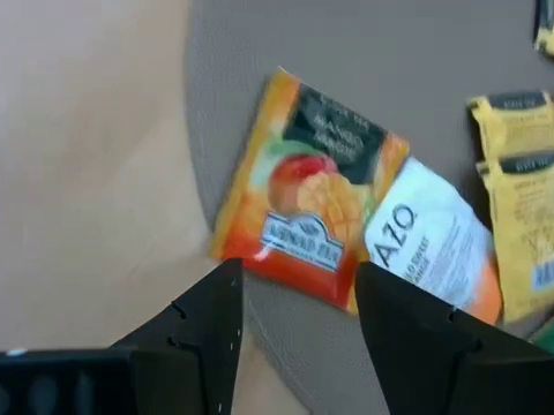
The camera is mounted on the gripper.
fingertip-to-thin yellow packet at pixel (528, 179) distance (inches) ... 5.4
